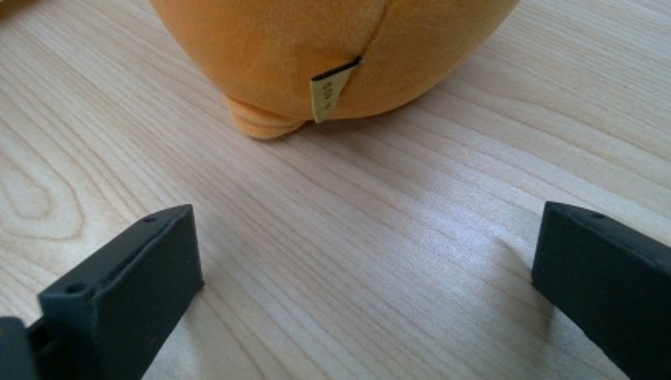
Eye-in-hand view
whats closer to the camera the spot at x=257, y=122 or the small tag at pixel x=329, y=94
The closer one is the small tag at pixel x=329, y=94.

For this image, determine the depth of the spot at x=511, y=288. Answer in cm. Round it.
Approximately 9 cm.

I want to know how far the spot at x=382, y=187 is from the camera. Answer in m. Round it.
0.11 m or so.

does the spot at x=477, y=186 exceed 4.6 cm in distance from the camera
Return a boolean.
true

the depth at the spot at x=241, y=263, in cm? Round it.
Its depth is about 10 cm.

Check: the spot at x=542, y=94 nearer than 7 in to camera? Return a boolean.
true

